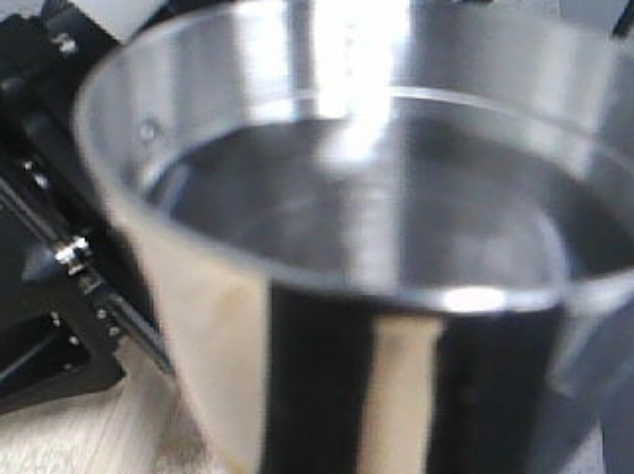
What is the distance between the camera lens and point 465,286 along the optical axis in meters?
0.104

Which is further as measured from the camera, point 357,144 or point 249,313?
point 357,144

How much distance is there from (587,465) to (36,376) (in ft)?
0.561

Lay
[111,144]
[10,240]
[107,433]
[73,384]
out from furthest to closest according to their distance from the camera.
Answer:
[107,433], [73,384], [10,240], [111,144]

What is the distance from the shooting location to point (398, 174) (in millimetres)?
107

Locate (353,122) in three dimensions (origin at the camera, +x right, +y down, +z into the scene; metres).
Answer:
(0.004, -0.012, 0.106)

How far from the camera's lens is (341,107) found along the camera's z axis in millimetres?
105

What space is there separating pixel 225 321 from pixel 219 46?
4.2 centimetres

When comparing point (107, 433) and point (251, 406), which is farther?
point (107, 433)

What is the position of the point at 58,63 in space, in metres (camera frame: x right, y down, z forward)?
(-0.061, -0.041, 0.237)

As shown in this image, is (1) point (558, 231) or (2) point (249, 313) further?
(1) point (558, 231)

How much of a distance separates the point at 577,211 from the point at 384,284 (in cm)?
2.2

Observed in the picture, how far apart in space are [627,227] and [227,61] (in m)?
0.043

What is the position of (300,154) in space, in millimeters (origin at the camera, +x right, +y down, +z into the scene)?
(-2, -9, 104)

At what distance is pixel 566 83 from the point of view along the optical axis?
0.328ft

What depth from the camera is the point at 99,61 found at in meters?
0.241

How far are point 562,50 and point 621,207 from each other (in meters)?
0.017

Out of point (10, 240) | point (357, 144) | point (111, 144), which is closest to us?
point (111, 144)

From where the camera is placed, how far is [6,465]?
0.257 meters

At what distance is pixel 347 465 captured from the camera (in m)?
0.066

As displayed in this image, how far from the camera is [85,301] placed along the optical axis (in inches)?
8.81

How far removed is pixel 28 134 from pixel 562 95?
0.526ft

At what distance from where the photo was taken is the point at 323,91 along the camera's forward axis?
10.4cm
